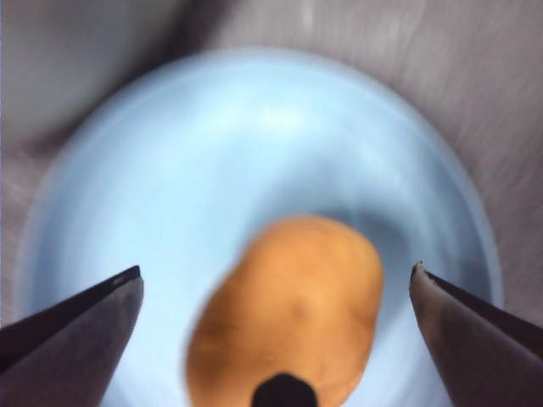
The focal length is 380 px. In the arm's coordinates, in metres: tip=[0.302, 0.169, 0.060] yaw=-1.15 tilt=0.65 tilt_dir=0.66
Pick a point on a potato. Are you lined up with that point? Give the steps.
Potato: at (289, 309)
Where the gripper would land if lowered vertically: (277, 276)
Error right in the picture ≈ 0.006 m
Error up in the picture ≈ -0.011 m
Picture right, in the arm's axes = (cos(yaw), sin(yaw)) = (cos(-1.15), sin(-1.15)) = (0.408, -0.913)
Picture up, in the arm's axes = (-sin(yaw), cos(yaw)) = (0.913, 0.408)
Move = error right × picture right + error up × picture up = 0.006 × (0.408, -0.913) + (-0.011) × (0.913, 0.408) = (-0.008, -0.010) m
New position = tip + move = (0.302, 0.169) + (-0.008, -0.010) = (0.294, 0.159) m
Length of the move = √((-0.008)² + (-0.010)²) = 0.013 m
Lined up (within 0.02 m)? 0.013 < 0.02, so yes
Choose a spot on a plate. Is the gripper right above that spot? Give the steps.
Plate: at (170, 186)
Where the gripper would land if lowered vertically: (277, 276)
Error right in the picture ≈ -0.061 m
Error up in the picture ≈ 0.046 m
Picture right, in the arm's axes = (cos(yaw), sin(yaw)) = (cos(-1.15), sin(-1.15)) = (0.408, -0.913)
Picture up, in the arm's axes = (-sin(yaw), cos(yaw)) = (0.913, 0.408)
Move = error right × picture right + error up × picture up = -0.061 × (0.408, -0.913) + 0.046 × (0.913, 0.408) = (0.017, 0.074) m
New position = tip + move = (0.302, 0.169) + (0.017, 0.074) = (0.319, 0.243) m
Length of the move = √(0.017² + 0.074²) = 0.076 m
Lined up (within 0.02 m)? 0.076 ≥ 0.02, so no
